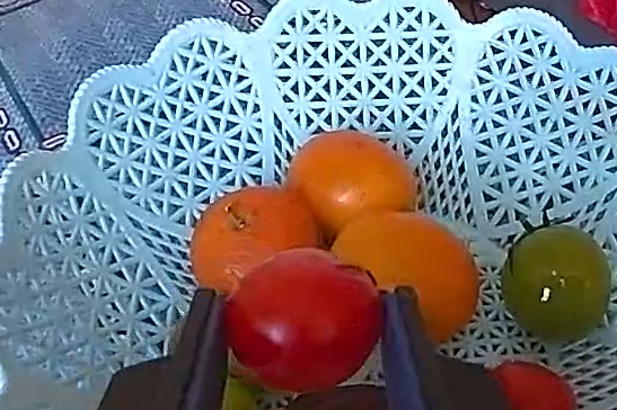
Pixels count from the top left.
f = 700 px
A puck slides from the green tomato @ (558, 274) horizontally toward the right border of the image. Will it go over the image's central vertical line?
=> no
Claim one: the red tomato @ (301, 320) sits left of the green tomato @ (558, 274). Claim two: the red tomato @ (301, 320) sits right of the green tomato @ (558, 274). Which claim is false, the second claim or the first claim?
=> the second claim
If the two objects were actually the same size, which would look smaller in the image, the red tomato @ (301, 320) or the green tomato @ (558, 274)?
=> the green tomato
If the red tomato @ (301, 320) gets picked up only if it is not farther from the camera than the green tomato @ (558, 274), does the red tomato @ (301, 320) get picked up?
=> yes
